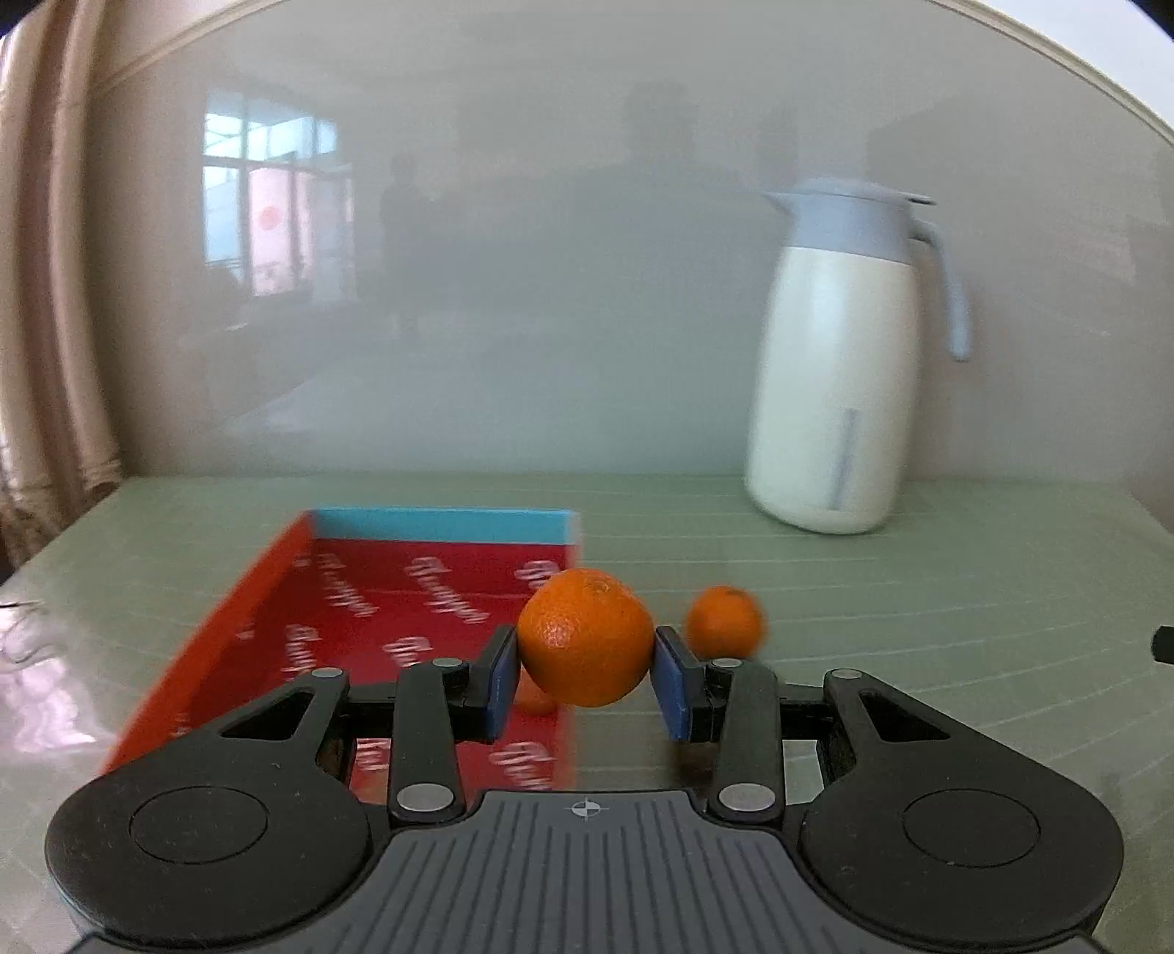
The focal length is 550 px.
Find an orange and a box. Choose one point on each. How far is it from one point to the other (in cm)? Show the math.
Orange: pixel (585, 630), depth ≈ 12.7 cm
Box: pixel (373, 594), depth ≈ 32.2 cm
Offset across the image ≈ 13.6 cm
Depth offset = 32.2 - 12.7 = 19.5 cm
Straight-line distance = sqrt(offset across the image^2 + depth offset^2) = sqrt(13.6^2 + 19.5^2) = 23.8 cm
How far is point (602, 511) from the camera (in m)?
0.431
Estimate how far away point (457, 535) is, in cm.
31.1
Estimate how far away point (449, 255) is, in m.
0.439
